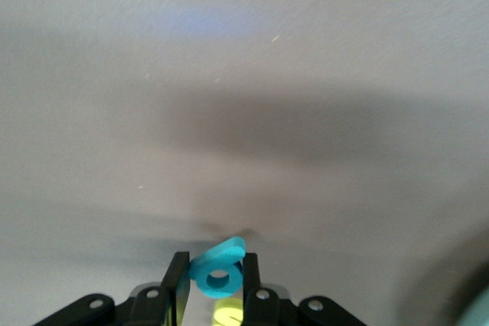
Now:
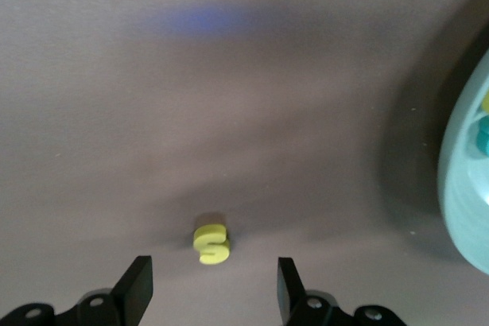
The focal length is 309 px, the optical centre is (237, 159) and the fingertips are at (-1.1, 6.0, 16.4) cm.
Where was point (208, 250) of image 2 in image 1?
[225, 322]
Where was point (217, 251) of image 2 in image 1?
out of view
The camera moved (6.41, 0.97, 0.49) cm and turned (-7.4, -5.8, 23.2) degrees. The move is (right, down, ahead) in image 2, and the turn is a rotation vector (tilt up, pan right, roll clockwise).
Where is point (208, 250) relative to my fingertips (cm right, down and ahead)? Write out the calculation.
In image 1: (225, 322)
Lens distortion: small
Without the rotation = (225, 322) rotated by (7.4, 5.8, -23.2) degrees = (310, 262)
Disparity in x = 310 − 208 = 102 px
Pixels from centre = 310 − 237 = 73 px
Depth = (focal length × move right − pixels from centre × move ahead) / disparity = (309 × 6.41 − 73 × 0.49) / 102 = (1980.69 − 35.77) / 102 = 1944.92 / 102 = 19.1 cm
Right of the camera = (x − centre x) × depth / focal length = (208 − 237) × 19.1 / 309 = -1.8 cm
Down from the camera = (y − centre y) × depth / focal length = (250 − 159) × 19.1 / 309 = 5.6 cm
From the fingertips = (right, down, depth) − fingertips = (-1.8, 5.6, 19.1) − (-1.1, 6.0, 16.4) = (-0.7, -0.4, 2.7) cm
Between the fingers? no
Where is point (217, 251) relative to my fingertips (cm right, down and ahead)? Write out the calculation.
In image 1: out of view, so can't triangulate
Depth by eye ≈ 18.3 cm
Right of the camera = (x − centre x) × depth / focal length = (217 − 237) × 18.3 / 309 = -1.2 cm
Down from the camera = (y − centre y) × depth / focal length = (251 − 159) × 18.3 / 309 = 5.4 cm
From the fingertips = (right, down, depth) − fingertips = (-1.2, 5.4, 18.3) − (-1.1, 6.0, 16.4) = (-0.1, -0.6, 1.9) cm
Between the fingers? no
